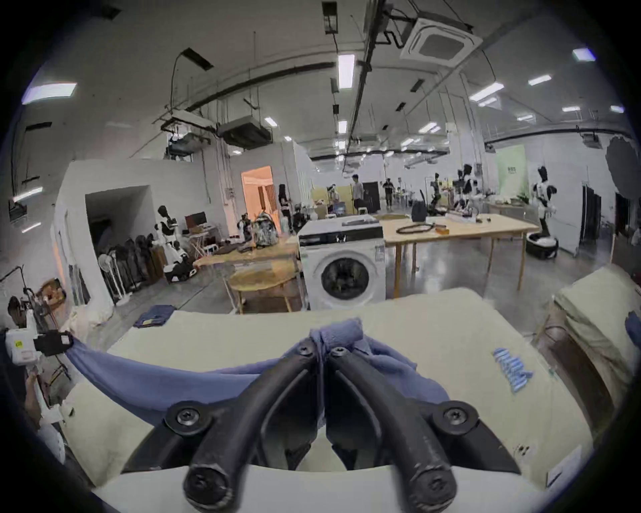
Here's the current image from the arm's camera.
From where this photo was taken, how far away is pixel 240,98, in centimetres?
483
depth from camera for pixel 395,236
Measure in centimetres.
130
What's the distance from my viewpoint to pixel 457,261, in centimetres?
244
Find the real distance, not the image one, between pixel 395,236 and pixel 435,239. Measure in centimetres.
30
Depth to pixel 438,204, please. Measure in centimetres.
547
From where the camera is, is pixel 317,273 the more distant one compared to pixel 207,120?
No.
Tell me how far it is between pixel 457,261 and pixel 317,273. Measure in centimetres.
239
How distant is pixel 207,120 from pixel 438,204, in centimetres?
717
